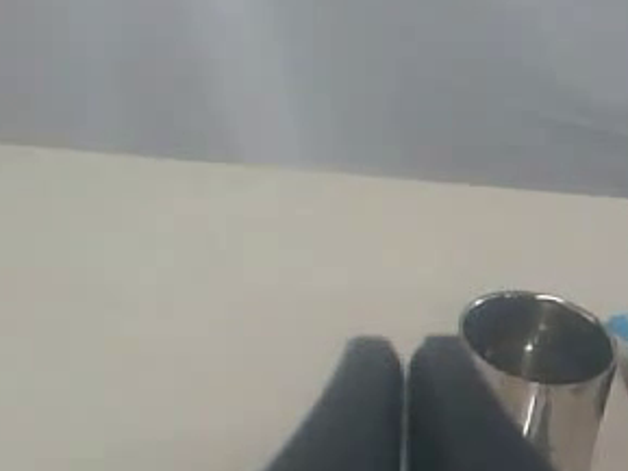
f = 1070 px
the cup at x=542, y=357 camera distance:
48.1 centimetres
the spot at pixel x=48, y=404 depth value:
52.1 centimetres
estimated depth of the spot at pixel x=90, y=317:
58.4 centimetres
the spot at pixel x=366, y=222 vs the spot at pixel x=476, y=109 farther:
the spot at pixel x=476, y=109
